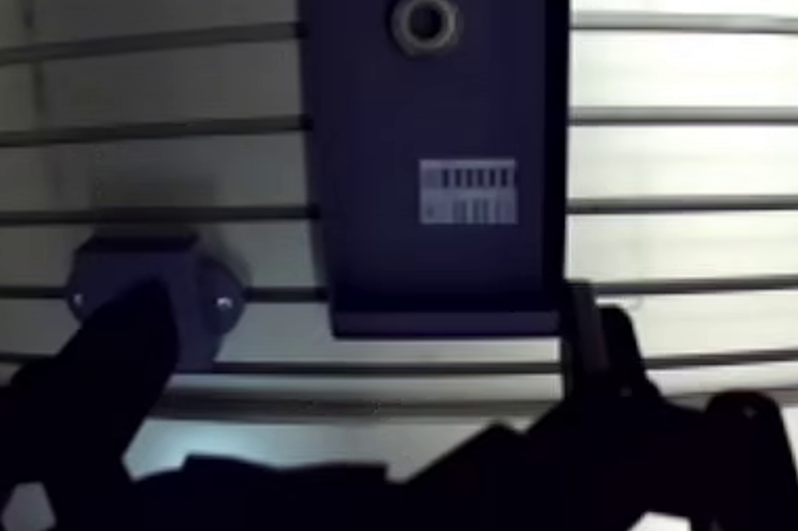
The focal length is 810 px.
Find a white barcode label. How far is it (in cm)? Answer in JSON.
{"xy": [467, 185], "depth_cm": 42.6}
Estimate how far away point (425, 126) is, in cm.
41.6
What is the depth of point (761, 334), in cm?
46.7
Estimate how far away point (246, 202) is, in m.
0.43
